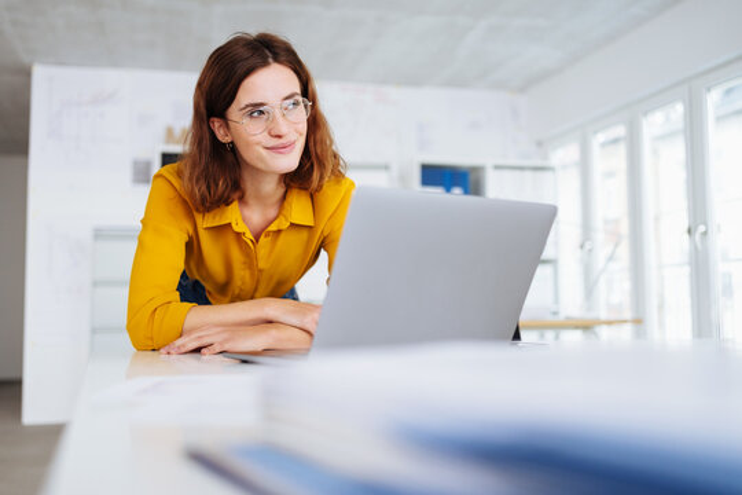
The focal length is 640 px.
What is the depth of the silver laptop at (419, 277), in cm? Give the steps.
Endpoints: (313, 347), (554, 206)
True size ~ 32.9 cm
Size in pixels = sqrt((554 - 313)**2 + (347 - 206)**2) = 279 px
Depth = focal length * true size / size in pixels = 640 * 32.9 / 279 = 75.5 cm
